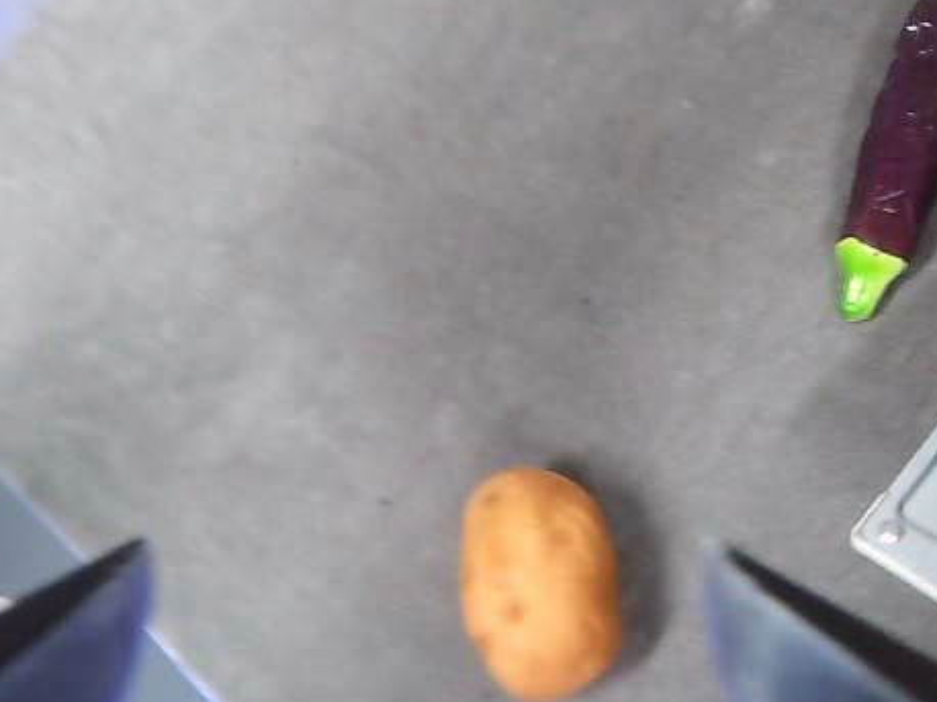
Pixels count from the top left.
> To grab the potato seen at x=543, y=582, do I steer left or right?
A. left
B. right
B.
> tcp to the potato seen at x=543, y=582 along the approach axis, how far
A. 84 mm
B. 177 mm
B.
